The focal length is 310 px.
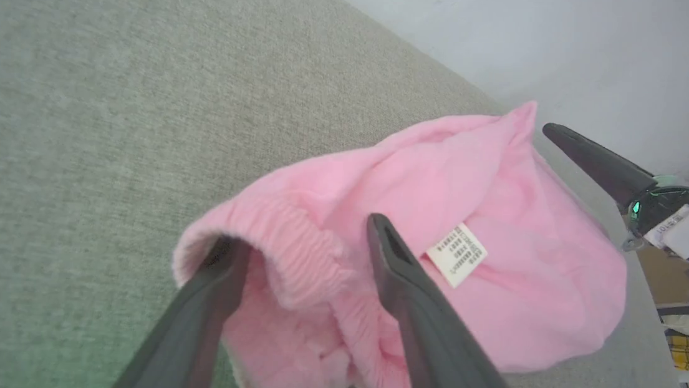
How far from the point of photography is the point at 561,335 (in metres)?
0.150

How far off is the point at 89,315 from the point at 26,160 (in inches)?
1.98

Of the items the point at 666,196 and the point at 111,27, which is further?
the point at 666,196

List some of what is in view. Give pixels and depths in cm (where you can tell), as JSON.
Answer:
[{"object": "garment", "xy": [517, 298], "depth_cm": 14.3}, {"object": "waistband", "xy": [298, 261]}]

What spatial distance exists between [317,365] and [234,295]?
3.9cm

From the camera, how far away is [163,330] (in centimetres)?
6.1

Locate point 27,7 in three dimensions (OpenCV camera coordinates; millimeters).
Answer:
(-116, -68, 95)

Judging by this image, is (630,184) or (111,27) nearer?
(111,27)

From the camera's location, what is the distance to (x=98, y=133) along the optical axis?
0.096 metres

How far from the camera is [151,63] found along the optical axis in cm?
11.6

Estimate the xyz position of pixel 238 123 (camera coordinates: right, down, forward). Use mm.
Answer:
(-46, -30, 128)

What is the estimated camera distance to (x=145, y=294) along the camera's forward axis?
8.9 centimetres

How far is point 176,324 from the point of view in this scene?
0.063 m

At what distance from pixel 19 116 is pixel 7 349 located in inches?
2.64

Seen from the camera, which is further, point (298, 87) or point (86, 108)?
point (298, 87)

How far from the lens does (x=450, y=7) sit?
15.45 inches

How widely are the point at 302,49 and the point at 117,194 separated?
0.421 ft

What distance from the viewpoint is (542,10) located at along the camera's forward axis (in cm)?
39.4
